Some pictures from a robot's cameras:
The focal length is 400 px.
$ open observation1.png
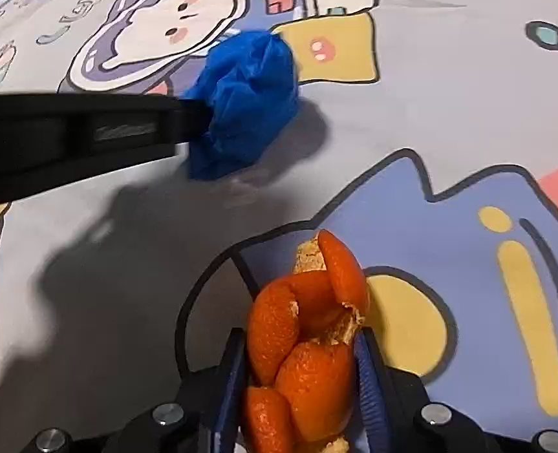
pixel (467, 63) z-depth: 7.3 inches
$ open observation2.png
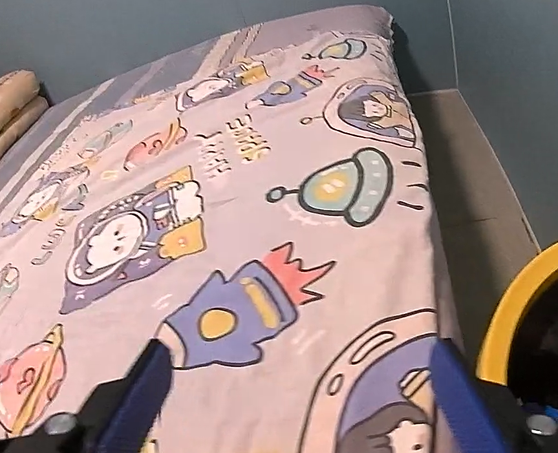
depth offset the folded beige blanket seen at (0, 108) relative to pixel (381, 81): 29.4 inches
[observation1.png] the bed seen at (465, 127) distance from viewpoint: 6.5 inches
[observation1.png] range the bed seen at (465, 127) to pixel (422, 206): 1.9 inches
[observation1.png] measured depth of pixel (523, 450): 2.5 inches
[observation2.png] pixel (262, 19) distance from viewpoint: 61.6 inches
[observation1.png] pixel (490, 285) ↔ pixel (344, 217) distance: 2.5 inches
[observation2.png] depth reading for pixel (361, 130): 24.2 inches
